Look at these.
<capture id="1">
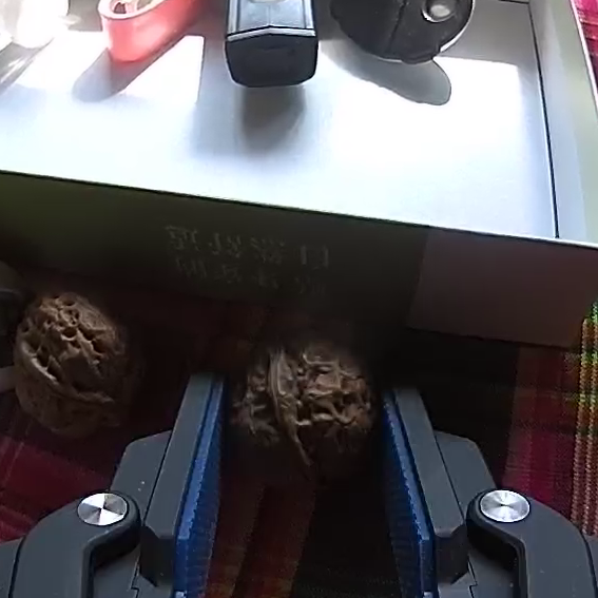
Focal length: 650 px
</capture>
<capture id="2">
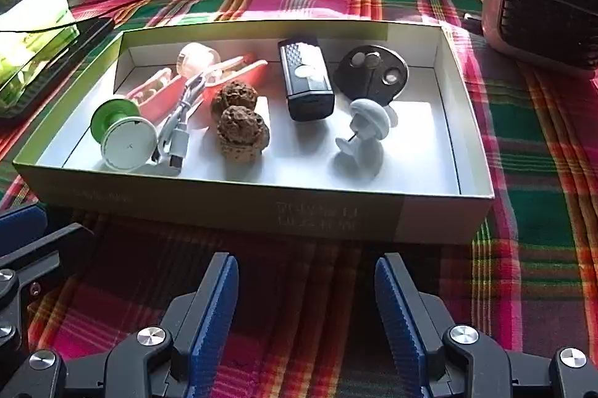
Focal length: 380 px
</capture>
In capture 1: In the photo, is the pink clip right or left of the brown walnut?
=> left
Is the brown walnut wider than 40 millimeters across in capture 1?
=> no
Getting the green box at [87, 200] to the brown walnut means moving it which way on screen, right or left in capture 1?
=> right
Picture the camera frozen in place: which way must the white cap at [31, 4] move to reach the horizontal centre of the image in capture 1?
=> right
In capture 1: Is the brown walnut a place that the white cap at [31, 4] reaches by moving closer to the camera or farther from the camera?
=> closer
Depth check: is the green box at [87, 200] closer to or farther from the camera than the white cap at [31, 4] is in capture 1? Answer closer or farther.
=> closer
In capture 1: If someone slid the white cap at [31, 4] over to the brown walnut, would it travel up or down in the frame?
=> down
